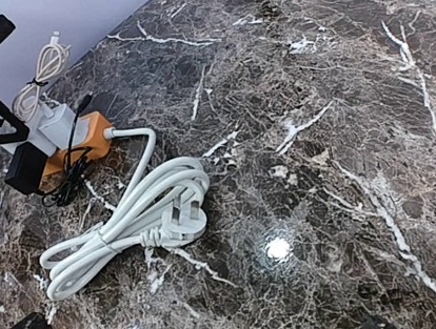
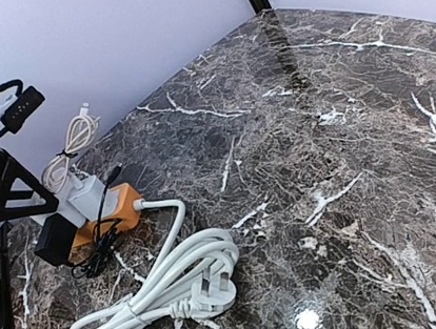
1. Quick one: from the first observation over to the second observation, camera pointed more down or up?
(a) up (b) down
a
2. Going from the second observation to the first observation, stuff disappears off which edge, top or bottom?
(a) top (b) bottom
a
